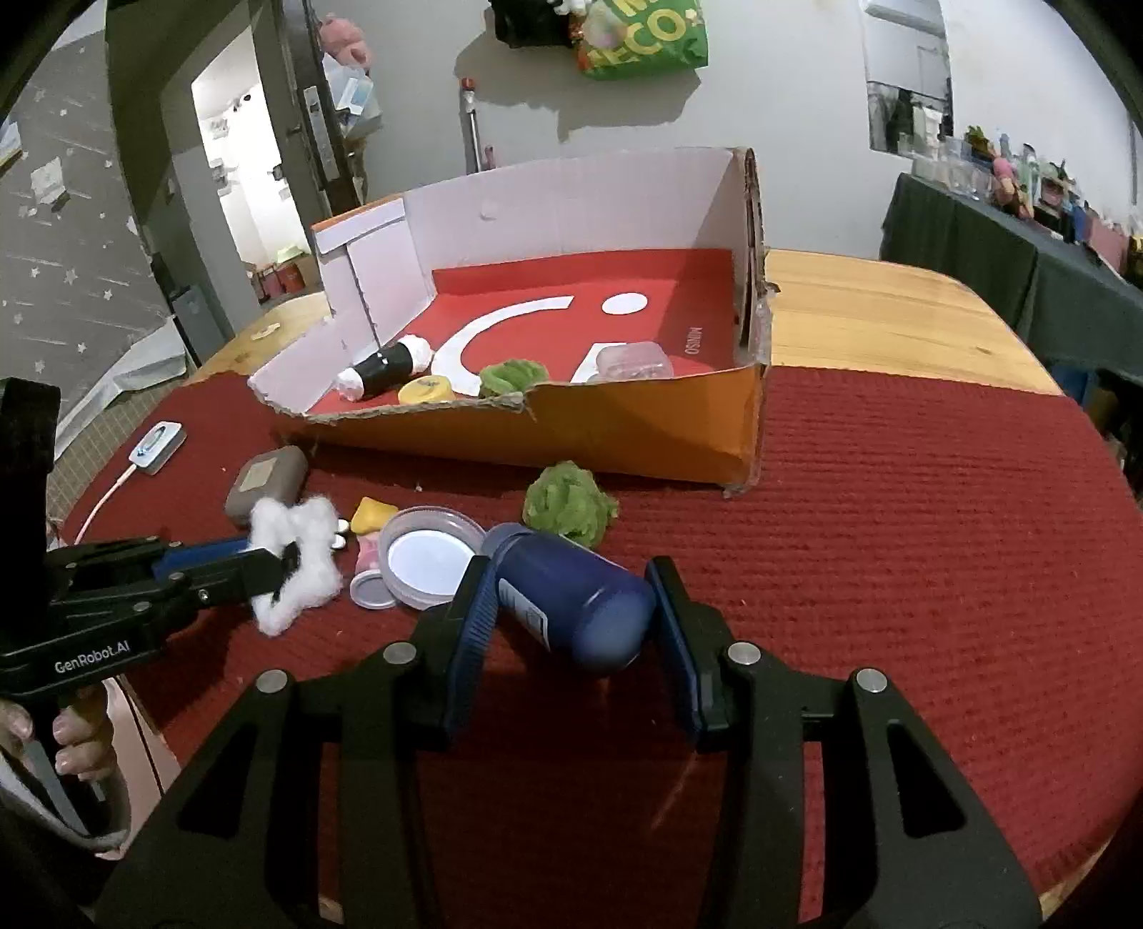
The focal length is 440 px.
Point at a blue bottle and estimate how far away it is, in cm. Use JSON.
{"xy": [589, 611], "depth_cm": 9.4}
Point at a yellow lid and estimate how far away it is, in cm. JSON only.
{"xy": [430, 388], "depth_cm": 23.2}
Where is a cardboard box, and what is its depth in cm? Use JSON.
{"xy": [644, 208], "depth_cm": 27.9}
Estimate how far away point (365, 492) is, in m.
0.21
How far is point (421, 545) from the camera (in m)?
0.16
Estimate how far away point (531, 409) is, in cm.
15.2
